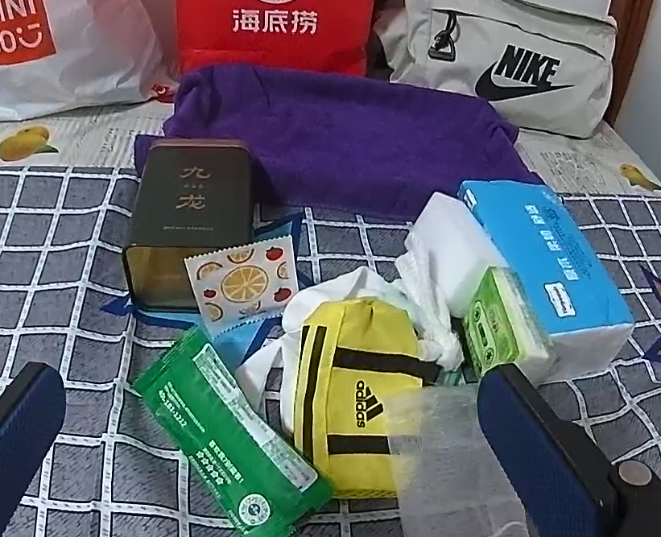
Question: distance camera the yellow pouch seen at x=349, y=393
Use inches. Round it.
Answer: 10

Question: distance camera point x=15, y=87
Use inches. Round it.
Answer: 17

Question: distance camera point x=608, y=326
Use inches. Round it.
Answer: 11

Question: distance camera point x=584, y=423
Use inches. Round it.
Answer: 12

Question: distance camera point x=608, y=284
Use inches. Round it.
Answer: 12

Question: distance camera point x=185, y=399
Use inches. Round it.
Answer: 10

